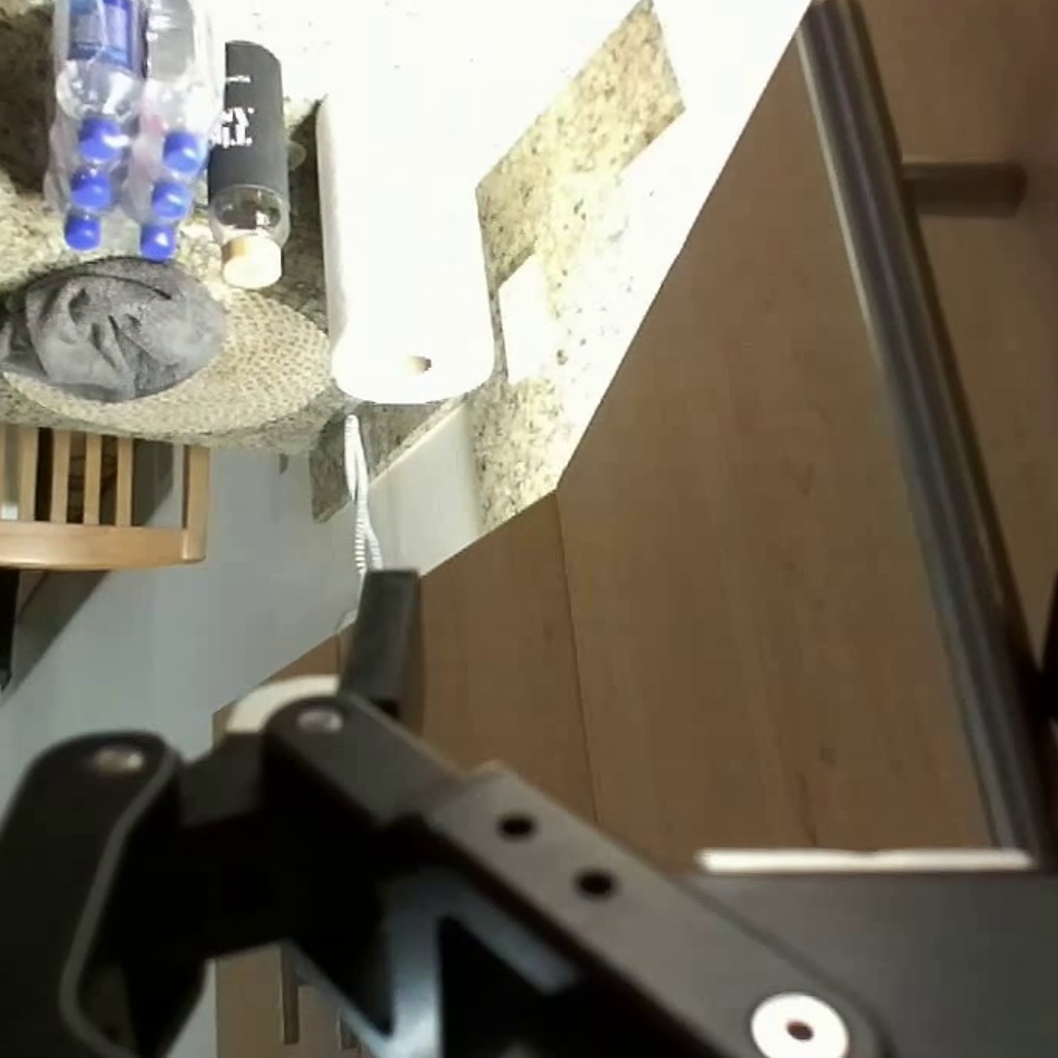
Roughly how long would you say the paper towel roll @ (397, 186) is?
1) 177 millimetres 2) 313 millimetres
2

